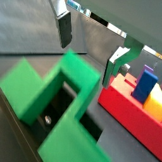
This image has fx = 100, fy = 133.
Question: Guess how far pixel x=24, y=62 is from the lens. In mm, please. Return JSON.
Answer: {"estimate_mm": 154}

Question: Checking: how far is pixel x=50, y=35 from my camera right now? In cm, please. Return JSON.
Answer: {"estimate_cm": 38.0}

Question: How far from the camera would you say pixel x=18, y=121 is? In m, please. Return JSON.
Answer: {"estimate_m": 0.112}

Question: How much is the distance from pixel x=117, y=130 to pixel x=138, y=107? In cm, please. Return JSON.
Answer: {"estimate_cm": 6.2}

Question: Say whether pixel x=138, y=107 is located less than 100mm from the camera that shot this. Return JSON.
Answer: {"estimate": false}

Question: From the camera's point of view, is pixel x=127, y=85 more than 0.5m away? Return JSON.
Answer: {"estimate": false}

